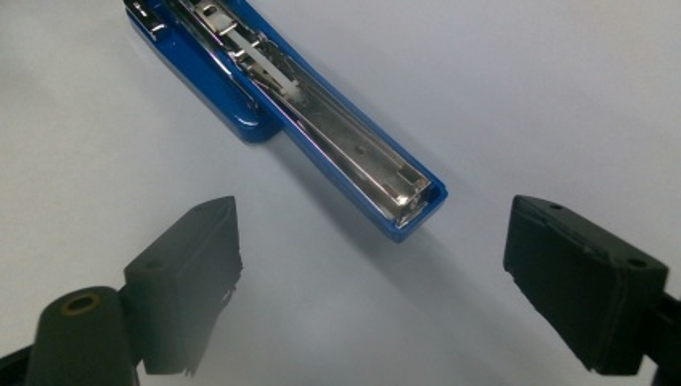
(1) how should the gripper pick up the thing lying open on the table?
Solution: grip it gently across its sides
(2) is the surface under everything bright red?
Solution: no, it's a pale grey-white
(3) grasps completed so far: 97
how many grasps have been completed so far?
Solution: 97 grasps
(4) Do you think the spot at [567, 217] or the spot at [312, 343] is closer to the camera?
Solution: The spot at [567, 217]
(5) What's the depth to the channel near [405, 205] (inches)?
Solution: 4.3 inches
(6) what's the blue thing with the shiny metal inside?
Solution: it's a stapler that's been opened up.
